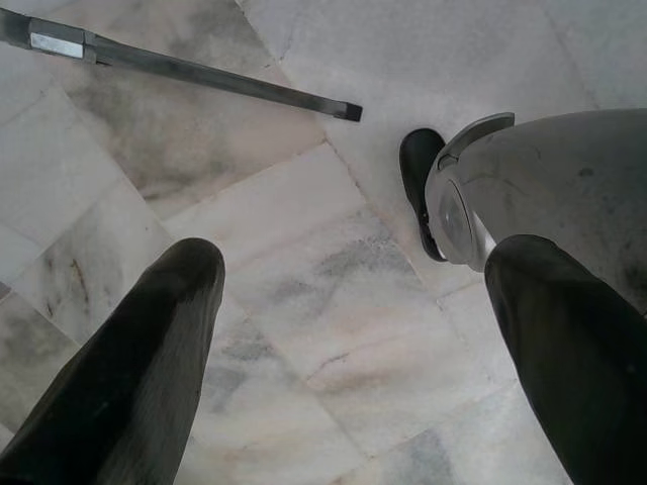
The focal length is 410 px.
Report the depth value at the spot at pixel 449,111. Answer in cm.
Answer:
Approximately 54 cm.
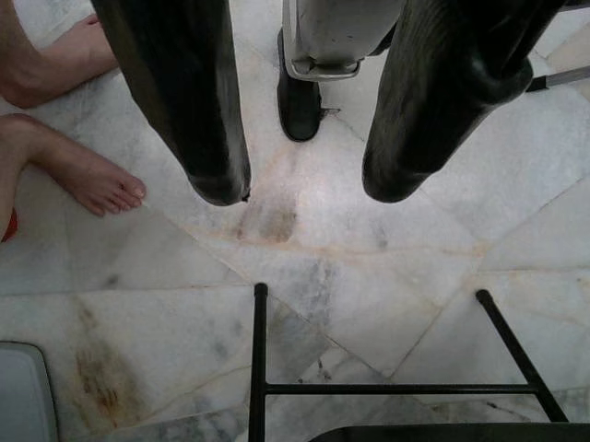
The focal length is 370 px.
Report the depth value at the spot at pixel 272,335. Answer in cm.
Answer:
Approximately 65 cm.
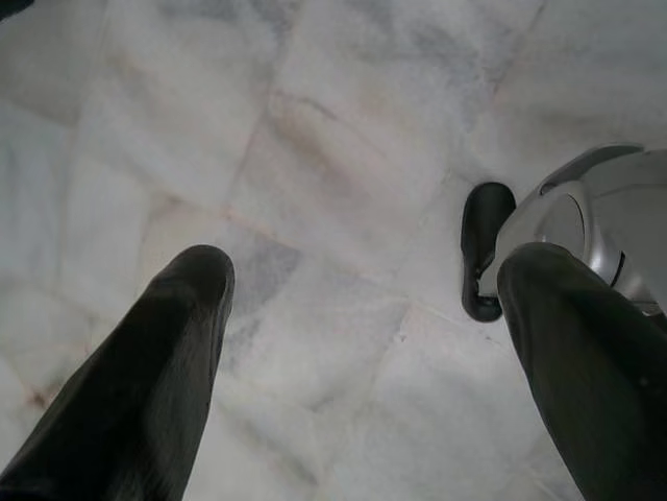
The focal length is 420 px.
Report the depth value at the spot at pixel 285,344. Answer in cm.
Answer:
Approximately 64 cm.
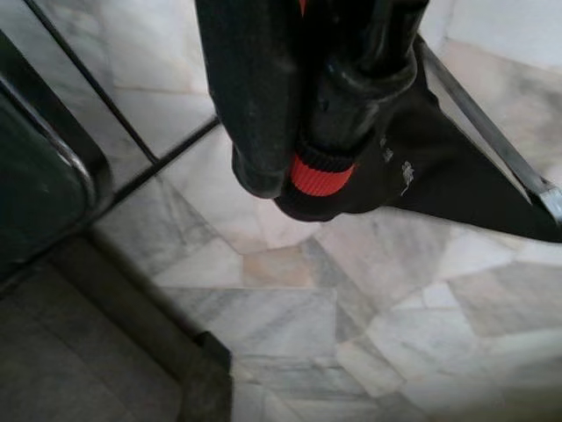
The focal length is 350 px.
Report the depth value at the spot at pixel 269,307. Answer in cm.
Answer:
Approximately 92 cm.
